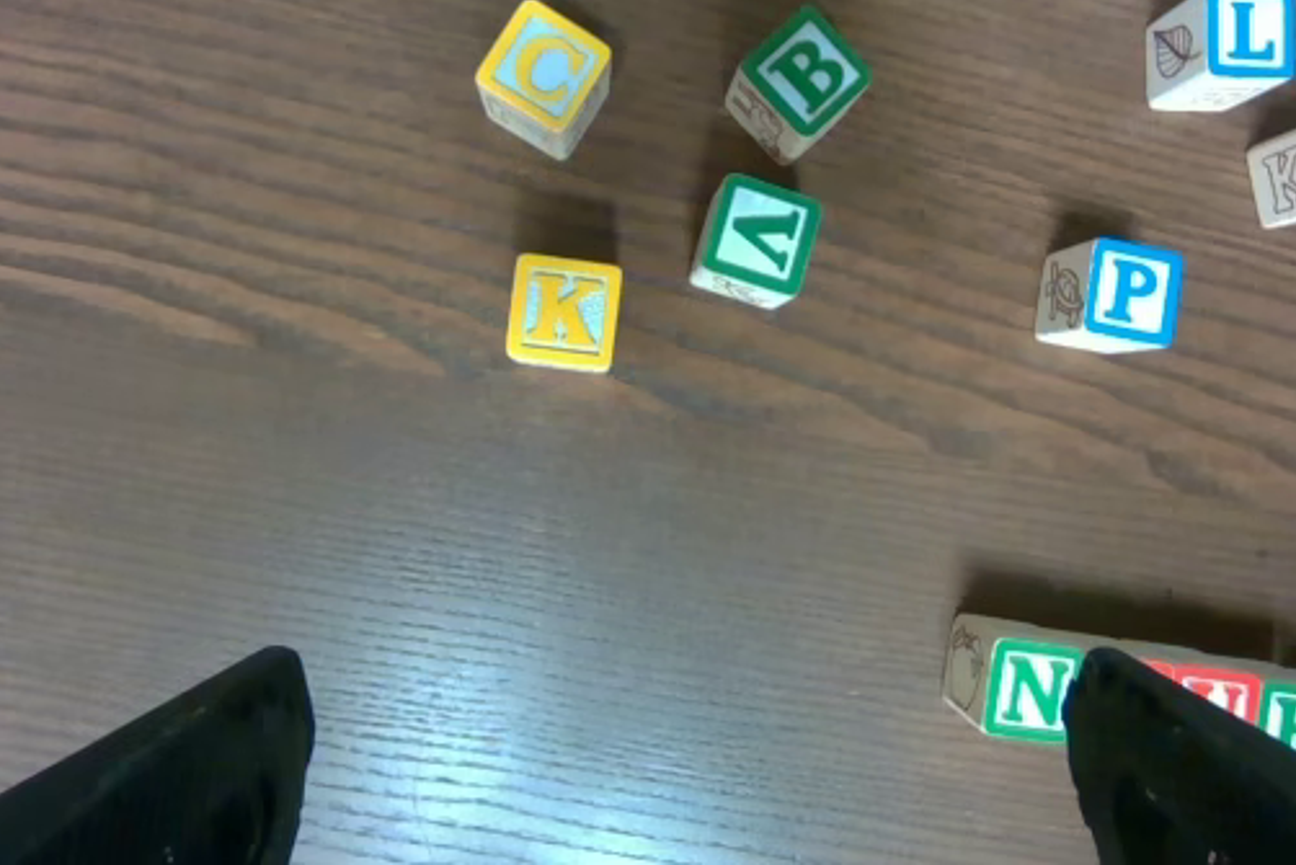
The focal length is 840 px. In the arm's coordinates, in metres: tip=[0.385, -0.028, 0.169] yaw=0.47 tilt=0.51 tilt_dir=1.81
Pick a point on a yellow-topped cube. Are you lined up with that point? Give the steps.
Yellow-topped cube: pixel (564, 295)
Spot straight below the gripper: (607, 527)
Offset right in the image ≈ -0.015 m
Offset up in the image ≈ 0.069 m
Image right, in the arm's axes = (cos(yaw), sin(yaw)) = (cos(0.47), sin(0.47)) = (0.892, 0.453)
Image up, in the arm's axes = (-sin(yaw), cos(yaw)) = (-0.453, 0.892)
Move = offset right × image right + offset up × image up = -0.015 × (0.892, 0.453) + 0.069 × (-0.453, 0.892) = (-0.045, 0.055) m
New position = tip + move = (0.385, -0.028) + (-0.045, 0.055) = (0.340, 0.027) m
Distance to move = √((-0.045)² + 0.055²) = 0.071 m
Lined up (within 0.02 m)? 0.071 ≥ 0.02, so no
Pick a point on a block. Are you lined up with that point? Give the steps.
Block: pixel (799, 86)
Spot straight below the gripper: (607, 527)
Offset right in the image ≈ 0.053 m
Offset up in the image ≈ 0.133 m
Image right, in the arm's axes = (cos(yaw), sin(yaw)) = (cos(0.47), sin(0.47)) = (0.892, 0.453)
Image up, in the arm's axes = (-sin(yaw), cos(yaw)) = (-0.453, 0.892)
Move = offset right × image right + offset up × image up = 0.053 × (0.892, 0.453) + 0.133 × (-0.453, 0.892) = (-0.013, 0.143) m
New position = tip + move = (0.385, -0.028) + (-0.013, 0.143) = (0.372, 0.115) m
Distance to move = √((-0.013)² + 0.143²) = 0.144 m
Lined up (within 0.02 m)? 0.144 ≥ 0.02, so no
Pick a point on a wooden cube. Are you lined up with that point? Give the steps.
Wooden cube: pixel (1225, 40)
Spot straight below the gripper: (607, 527)
Offset right in the image ≈ 0.191 m
Offset up in the image ≈ 0.158 m
Image right, in the arm's axes = (cos(yaw), sin(yaw)) = (cos(0.47), sin(0.47)) = (0.892, 0.453)
Image up, in the arm's axes = (-sin(yaw), cos(yaw)) = (-0.453, 0.892)
Move = offset right × image right + offset up × image up = 0.191 × (0.892, 0.453) + 0.158 × (-0.453, 0.892) = (0.099, 0.227) m
New position = tip + move = (0.385, -0.028) + (0.099, 0.227) = (0.484, 0.199) m
Distance to move = √(0.099² + 0.227²) = 0.248 m
Lined up (within 0.02 m)? 0.248 ≥ 0.02, so no
